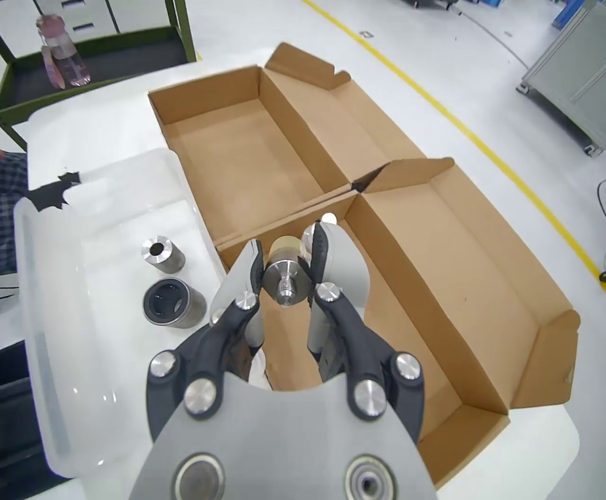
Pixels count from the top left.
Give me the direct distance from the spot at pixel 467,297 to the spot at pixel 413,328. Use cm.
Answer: 8.6 cm
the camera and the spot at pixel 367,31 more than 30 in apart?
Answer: yep
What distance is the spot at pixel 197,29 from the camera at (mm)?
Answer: 1646 mm
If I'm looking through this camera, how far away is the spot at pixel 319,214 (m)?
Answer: 0.322 m
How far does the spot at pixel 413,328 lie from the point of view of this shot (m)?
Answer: 0.321 m
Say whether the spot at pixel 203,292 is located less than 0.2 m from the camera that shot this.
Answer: nope
